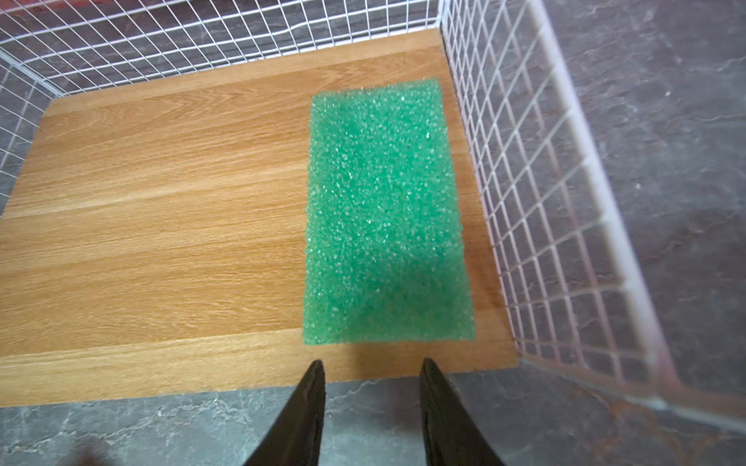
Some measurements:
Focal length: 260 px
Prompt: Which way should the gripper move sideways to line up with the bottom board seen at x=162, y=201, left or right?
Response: Left

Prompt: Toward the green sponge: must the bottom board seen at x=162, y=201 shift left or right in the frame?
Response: Right

